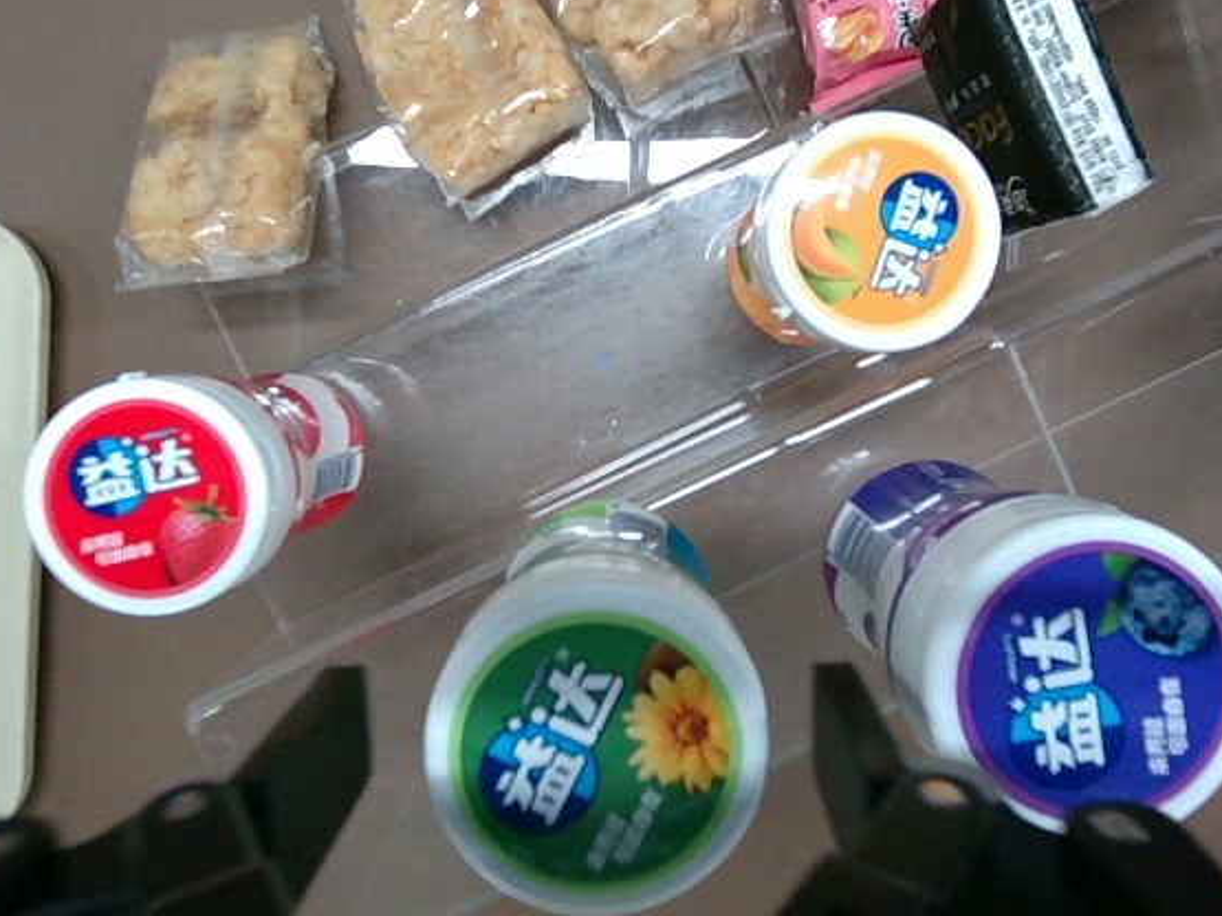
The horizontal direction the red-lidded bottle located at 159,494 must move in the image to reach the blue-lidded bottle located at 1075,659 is right.
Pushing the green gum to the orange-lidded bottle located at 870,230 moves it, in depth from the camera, farther
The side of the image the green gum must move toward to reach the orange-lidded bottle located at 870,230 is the right.
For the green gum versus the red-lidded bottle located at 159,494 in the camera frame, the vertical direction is down.
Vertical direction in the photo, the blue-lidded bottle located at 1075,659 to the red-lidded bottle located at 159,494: up.
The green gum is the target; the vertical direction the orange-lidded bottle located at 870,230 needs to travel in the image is down.
